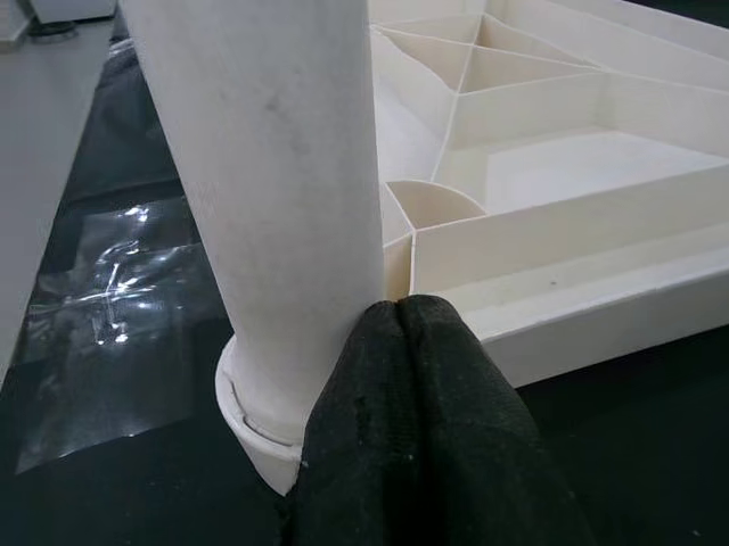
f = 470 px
[request] Say how far the point at 153,214 is from the point at 83,256. Measure in cm. Use a full sentence.
[reply] A straight line from the point at 153,214 to the point at 83,256 would be 4.6 cm long.
[request] The point at 153,214 — depth? Measure in cm. Use a full sentence.
[reply] The point at 153,214 has a depth from the camera of 28.5 cm.
[request] What's the camera depth reading for the point at 278,178? Measure in cm. Use a full sentence.
[reply] The point at 278,178 has a depth from the camera of 7.6 cm.
[request] Measure the straight-line distance from the point at 273,158 to the point at 469,287. Measure in cm. Use a full sentence.
[reply] A string stretched from the point at 273,158 to the point at 469,287 would measure 14.0 cm.
[request] From the camera, how far is the point at 83,256? Measure in cm. Use a full sentence.
[reply] The picture puts the point at 83,256 at a depth of 26.0 cm.
